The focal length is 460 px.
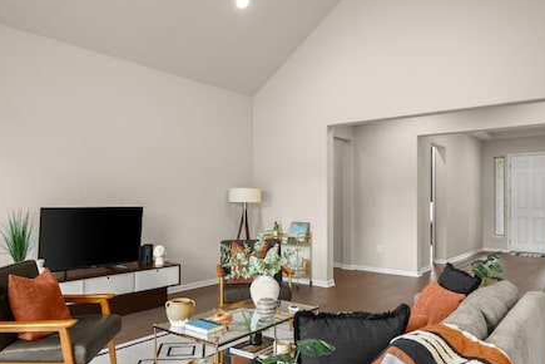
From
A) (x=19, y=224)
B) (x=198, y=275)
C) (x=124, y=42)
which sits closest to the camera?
(x=19, y=224)

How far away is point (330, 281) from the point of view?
22.0ft

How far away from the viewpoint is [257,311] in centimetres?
344

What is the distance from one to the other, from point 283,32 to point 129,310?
4.24 metres

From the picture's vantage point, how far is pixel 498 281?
9.87ft

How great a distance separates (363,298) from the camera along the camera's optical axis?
19.5ft

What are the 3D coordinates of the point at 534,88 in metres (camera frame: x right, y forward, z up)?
(2.81, 4.88, 1.00)

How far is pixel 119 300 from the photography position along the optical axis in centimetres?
503

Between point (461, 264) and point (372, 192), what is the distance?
2.47 metres

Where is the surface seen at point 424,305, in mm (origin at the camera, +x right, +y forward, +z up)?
(905, 2685, -737)

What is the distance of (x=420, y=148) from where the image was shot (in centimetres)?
769

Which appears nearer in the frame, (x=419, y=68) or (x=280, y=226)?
(x=419, y=68)

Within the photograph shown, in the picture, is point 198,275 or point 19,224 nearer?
point 19,224

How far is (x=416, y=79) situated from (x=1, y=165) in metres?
4.79

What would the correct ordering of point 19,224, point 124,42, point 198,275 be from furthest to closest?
point 198,275 → point 124,42 → point 19,224

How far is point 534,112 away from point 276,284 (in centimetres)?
530

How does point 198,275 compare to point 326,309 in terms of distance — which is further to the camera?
point 198,275

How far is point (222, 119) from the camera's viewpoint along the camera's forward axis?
23.1 feet

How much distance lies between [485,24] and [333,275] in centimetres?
427

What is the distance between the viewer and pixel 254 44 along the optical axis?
6.48 metres

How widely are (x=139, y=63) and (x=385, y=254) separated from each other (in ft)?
16.4

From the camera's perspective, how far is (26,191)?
4791 mm

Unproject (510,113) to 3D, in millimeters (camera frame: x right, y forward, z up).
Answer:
(3674, 7014, 1049)
